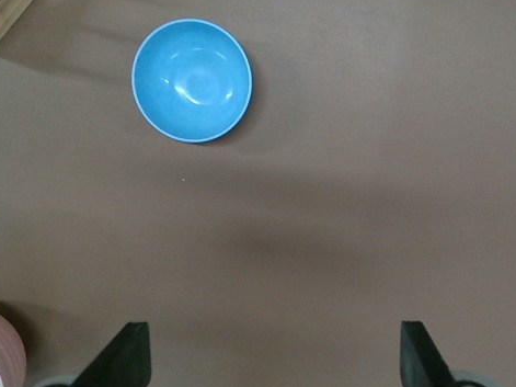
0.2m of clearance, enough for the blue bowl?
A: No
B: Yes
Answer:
B
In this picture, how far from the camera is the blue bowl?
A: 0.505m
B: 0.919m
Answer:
A
